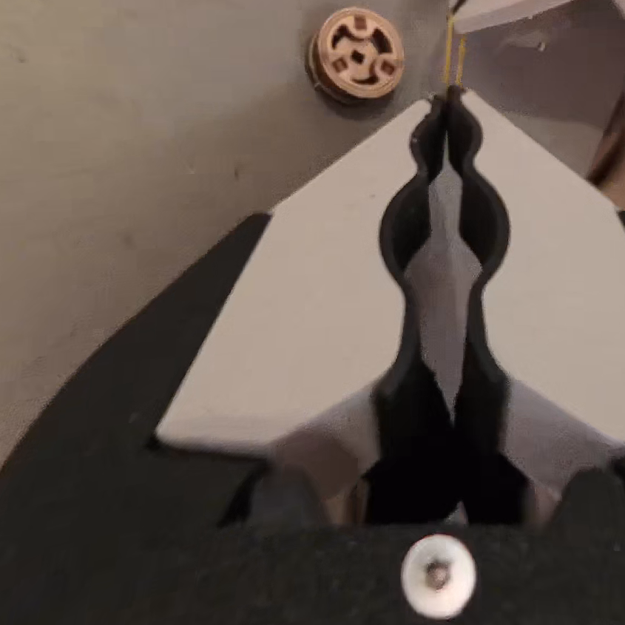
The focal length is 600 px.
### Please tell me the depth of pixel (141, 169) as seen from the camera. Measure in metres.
0.147 m.

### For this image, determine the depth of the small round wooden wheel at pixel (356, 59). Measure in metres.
0.156 m.

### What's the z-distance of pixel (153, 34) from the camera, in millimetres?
144 mm.

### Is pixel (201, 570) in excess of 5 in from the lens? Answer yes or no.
No.

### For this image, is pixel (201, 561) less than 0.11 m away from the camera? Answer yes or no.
Yes.

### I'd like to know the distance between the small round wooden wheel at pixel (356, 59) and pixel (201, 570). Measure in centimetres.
13.3 cm.

